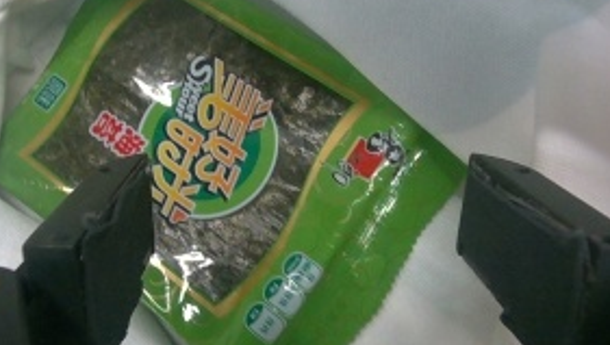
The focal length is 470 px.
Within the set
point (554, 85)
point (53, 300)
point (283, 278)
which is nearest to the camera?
point (53, 300)

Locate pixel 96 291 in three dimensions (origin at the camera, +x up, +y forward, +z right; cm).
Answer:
(-1.8, 6.8, -3.1)

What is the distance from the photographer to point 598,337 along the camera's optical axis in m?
0.070

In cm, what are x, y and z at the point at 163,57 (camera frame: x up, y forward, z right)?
(4.2, 16.9, -5.2)

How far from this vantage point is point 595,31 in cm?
11.5

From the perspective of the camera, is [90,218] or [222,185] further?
[222,185]

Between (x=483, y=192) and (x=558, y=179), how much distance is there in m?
0.041

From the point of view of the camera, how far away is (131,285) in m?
0.080

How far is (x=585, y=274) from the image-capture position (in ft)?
0.224

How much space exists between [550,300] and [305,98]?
0.106m

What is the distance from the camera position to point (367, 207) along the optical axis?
155mm

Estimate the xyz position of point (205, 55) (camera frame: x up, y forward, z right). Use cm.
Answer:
(4.3, 16.9, -3.7)

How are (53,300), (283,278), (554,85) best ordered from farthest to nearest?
1. (283,278)
2. (554,85)
3. (53,300)

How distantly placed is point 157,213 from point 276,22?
0.080 m

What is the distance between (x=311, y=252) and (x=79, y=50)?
11.2 centimetres

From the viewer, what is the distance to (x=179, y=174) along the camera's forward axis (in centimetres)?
16.2

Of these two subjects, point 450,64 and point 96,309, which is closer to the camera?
point 96,309

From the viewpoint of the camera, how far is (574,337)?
2.76 inches

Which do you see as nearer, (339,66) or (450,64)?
(450,64)

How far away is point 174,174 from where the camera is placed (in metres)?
0.162

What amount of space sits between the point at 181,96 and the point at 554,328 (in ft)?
0.439

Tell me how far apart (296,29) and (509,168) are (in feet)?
0.334

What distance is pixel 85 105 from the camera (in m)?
0.165
